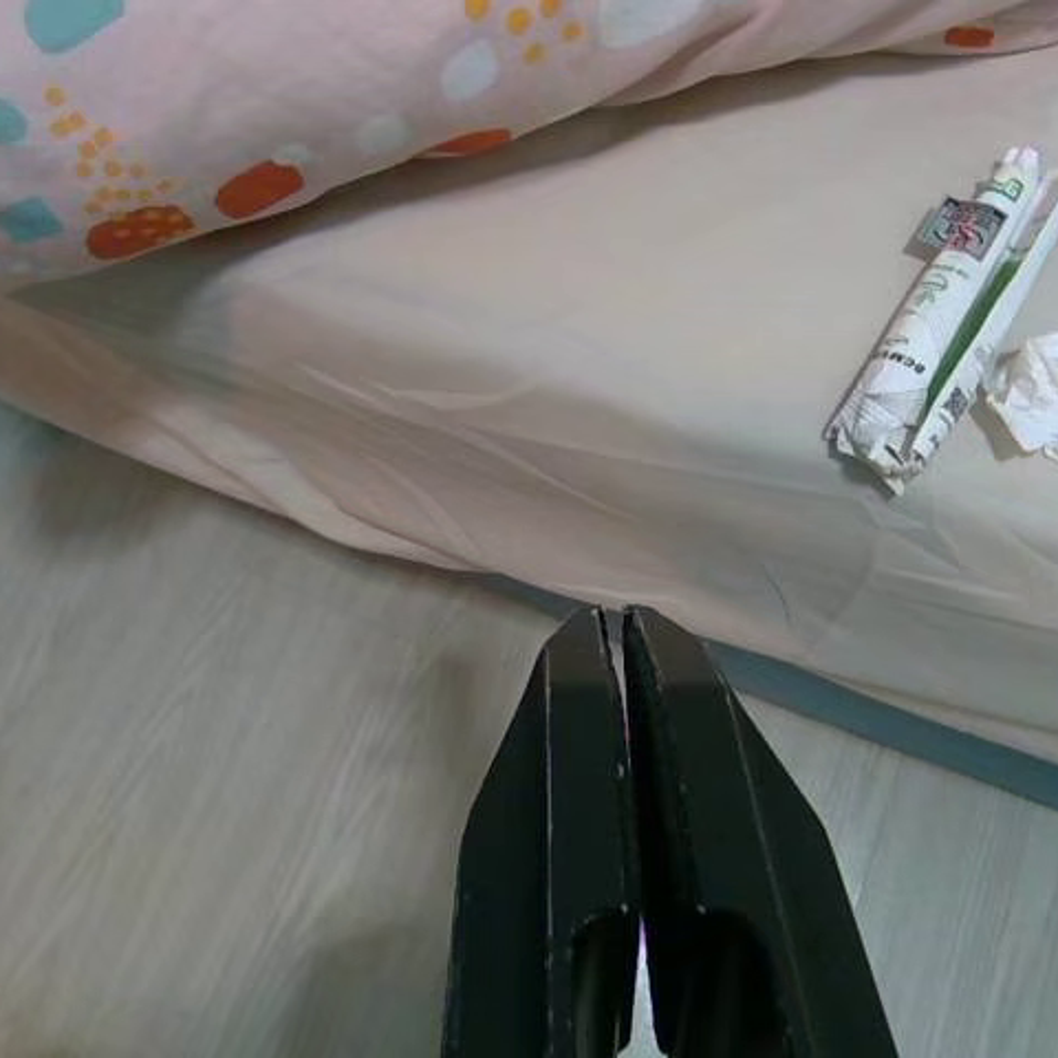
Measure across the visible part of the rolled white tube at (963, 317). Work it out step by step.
Actual span ≈ 3.5 cm
Edges: (909, 288), (1002, 338)
Span in pixels = √((1002 − 909)² + (338 − 288)²) = 106 px
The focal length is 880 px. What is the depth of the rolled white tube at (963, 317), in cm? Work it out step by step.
Depth = focal length × actual span ÷ span in pixels = 880 × 3.5 ÷ 106 = 29.1 cm
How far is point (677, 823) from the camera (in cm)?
7.1
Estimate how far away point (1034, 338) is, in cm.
29.0
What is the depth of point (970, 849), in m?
0.653
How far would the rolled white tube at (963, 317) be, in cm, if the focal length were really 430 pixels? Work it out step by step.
Depth = focal length × actual span ÷ span in pixels = 430 × 3.5 ÷ 106 = 14.2 cm
